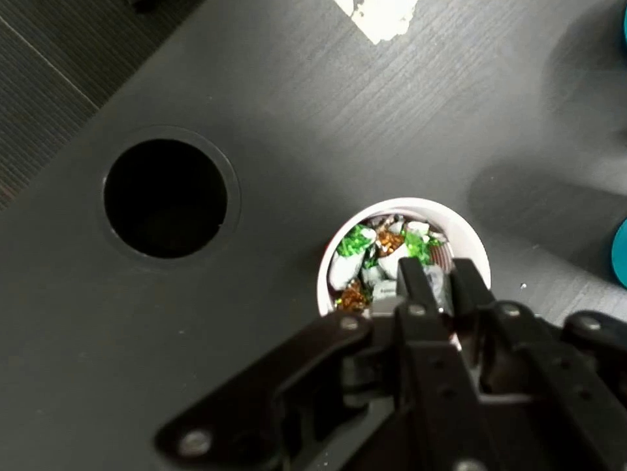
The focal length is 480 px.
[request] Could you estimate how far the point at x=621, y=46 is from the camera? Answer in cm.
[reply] approximately 29.6 centimetres
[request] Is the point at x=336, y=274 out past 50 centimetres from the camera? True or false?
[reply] false
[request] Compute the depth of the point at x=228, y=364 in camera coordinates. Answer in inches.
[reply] approximately 11.9 inches
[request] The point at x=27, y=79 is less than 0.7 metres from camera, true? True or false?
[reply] false
